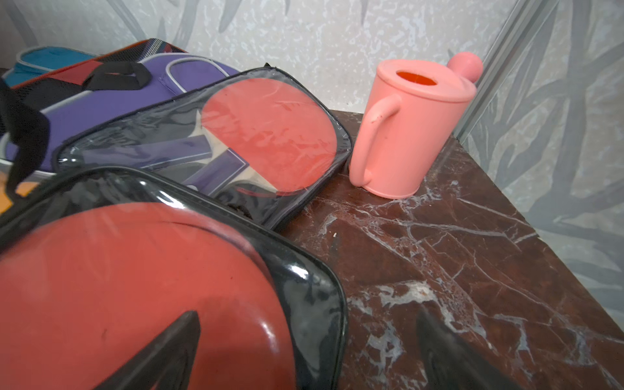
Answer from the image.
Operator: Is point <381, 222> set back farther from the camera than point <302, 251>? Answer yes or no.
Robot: yes
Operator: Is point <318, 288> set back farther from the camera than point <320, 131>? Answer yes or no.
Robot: no
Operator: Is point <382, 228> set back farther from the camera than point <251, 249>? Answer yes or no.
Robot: yes
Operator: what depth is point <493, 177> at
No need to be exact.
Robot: about 39 centimeters
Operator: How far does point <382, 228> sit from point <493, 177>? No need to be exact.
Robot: about 30 centimeters
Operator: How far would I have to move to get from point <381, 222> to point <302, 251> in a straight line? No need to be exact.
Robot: about 14 centimeters
